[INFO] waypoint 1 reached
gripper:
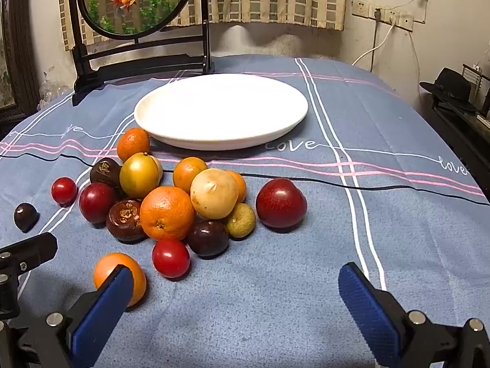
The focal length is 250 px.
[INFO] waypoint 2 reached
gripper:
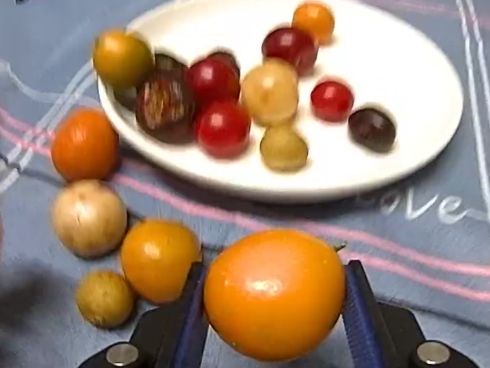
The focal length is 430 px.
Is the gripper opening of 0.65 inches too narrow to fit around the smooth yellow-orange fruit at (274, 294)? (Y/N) Y
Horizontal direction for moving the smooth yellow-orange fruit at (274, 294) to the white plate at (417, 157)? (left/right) Right
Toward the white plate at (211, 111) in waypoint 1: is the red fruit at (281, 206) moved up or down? Up
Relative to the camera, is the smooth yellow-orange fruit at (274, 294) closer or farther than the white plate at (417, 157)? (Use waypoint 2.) Closer
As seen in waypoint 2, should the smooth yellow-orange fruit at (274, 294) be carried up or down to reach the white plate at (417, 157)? Up
